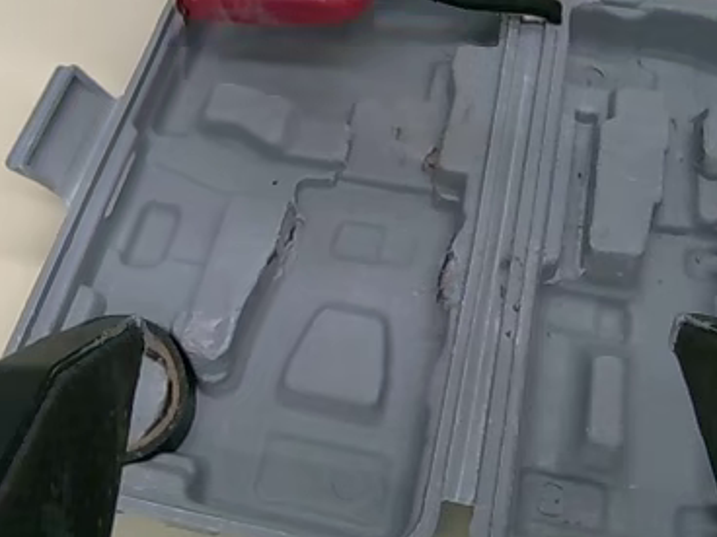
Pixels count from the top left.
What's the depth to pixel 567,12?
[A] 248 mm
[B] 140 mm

A

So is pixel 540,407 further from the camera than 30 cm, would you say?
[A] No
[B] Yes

A

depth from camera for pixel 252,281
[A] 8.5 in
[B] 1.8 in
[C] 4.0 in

A

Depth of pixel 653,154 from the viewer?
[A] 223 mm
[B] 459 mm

A

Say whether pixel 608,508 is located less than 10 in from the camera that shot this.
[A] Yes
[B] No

A

